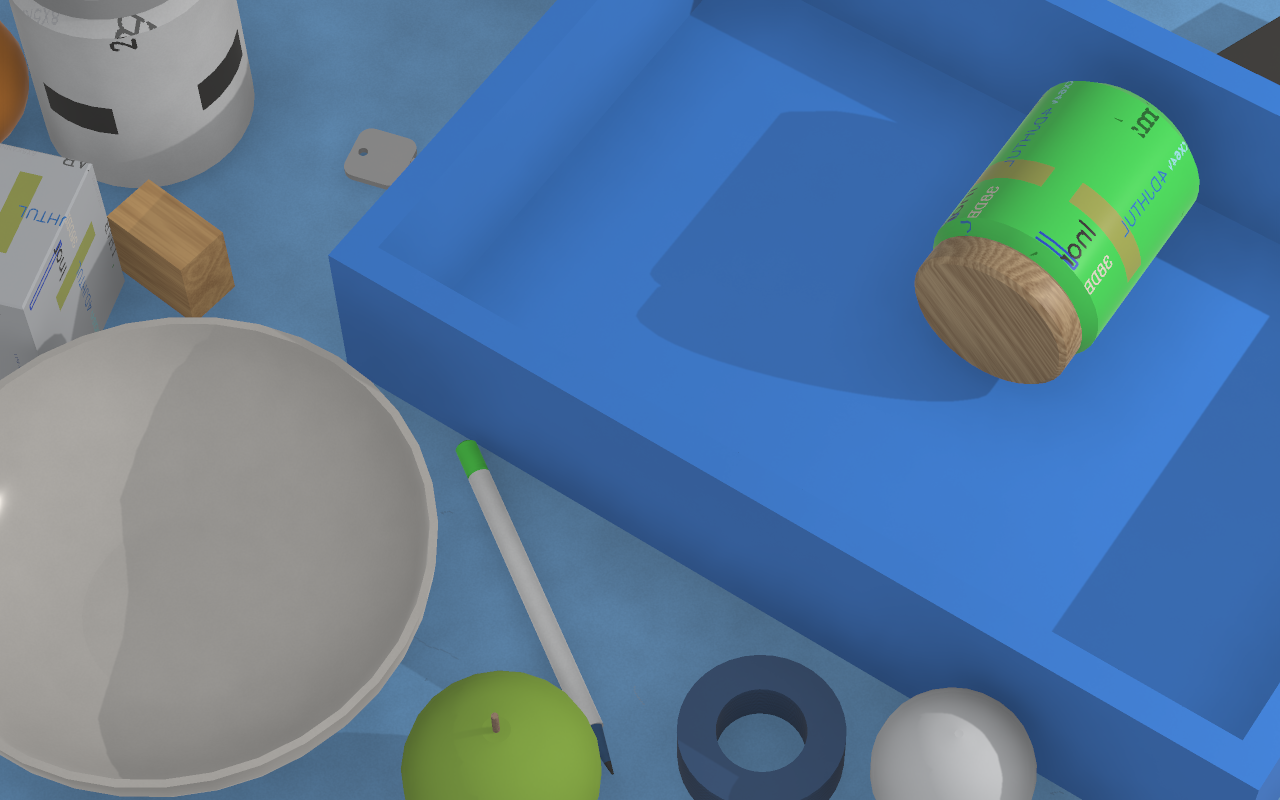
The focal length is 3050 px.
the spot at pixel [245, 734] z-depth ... 1.08 meters
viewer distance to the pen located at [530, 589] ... 1.11 meters
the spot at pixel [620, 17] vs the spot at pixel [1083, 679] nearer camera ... The spot at pixel [1083, 679]
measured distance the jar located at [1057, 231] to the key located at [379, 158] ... 0.28 meters
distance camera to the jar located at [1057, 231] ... 1.11 meters
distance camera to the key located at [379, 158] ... 1.22 meters
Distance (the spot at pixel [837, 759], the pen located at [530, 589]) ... 0.13 meters
